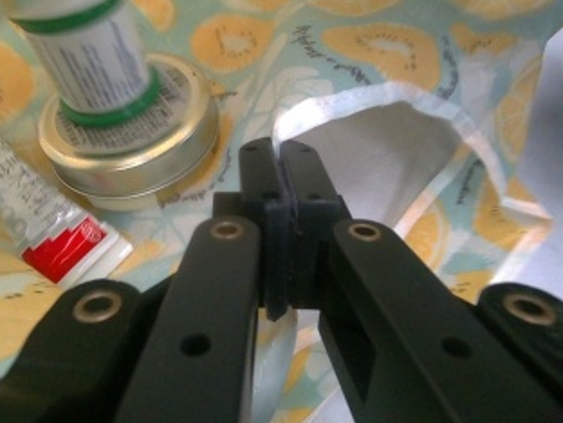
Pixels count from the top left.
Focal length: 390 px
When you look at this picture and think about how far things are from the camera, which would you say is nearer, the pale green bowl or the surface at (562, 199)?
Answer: I can't find the pale green bowl in this picture.
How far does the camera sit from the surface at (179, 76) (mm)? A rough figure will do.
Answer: The depth is 192 mm.
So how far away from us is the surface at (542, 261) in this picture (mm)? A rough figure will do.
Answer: Approximately 233 mm.
